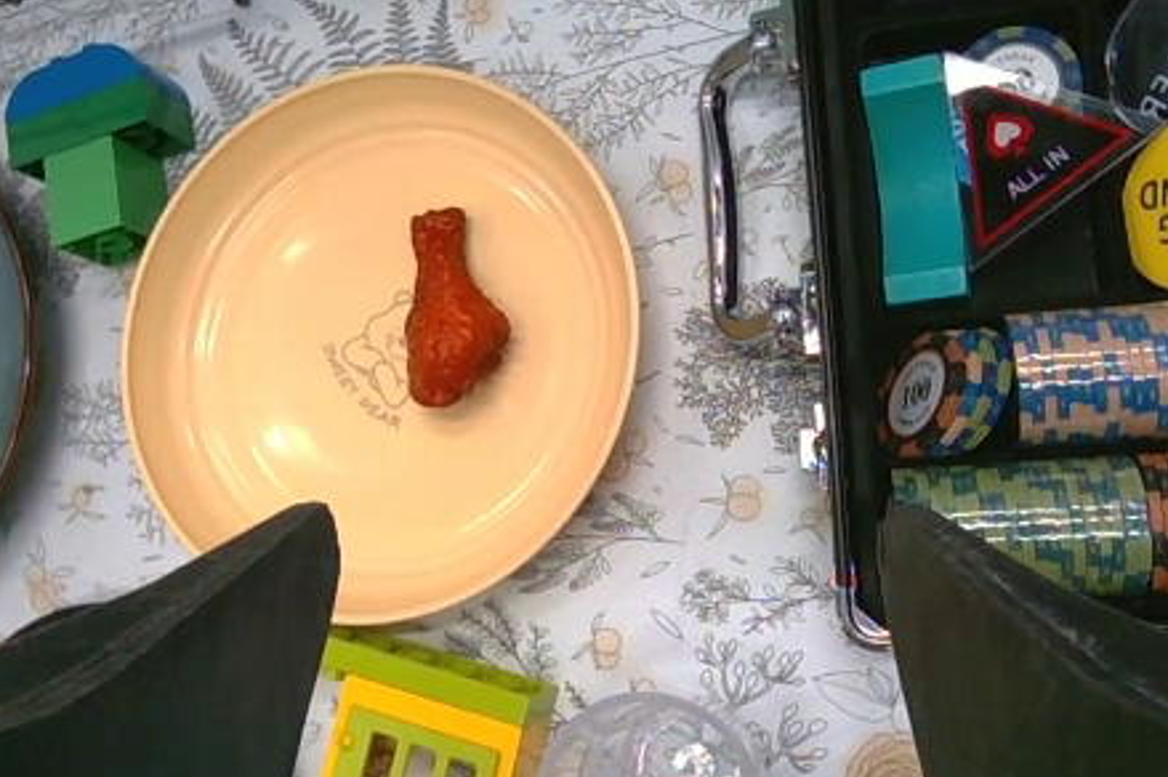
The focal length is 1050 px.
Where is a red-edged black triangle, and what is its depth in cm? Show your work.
Location: (1030, 150)
Opposite edges: (977, 89), (1061, 196)
Apparent size = sqrt((1061 - 977)^2 + (196 - 89)^2) = 136 px
Real size: about 4.3 cm
Distance = focal length * real size / apparent size = 1050 * 4.3 / 136 = 33.2 cm
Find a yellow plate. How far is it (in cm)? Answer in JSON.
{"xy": [270, 403], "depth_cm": 39.5}
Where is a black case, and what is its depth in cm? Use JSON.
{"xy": [1073, 262], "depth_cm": 32.8}
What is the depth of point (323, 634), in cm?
14.2
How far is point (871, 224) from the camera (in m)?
0.33
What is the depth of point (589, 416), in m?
0.36
